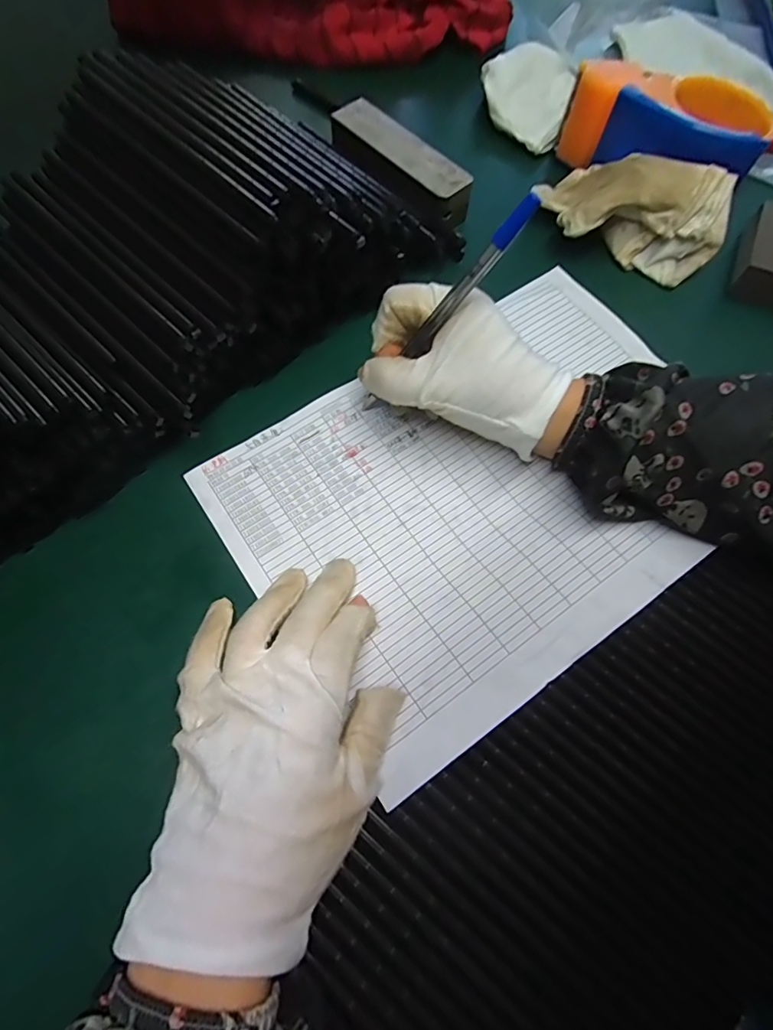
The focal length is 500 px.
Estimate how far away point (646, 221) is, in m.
0.32
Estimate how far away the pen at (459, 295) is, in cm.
25.9
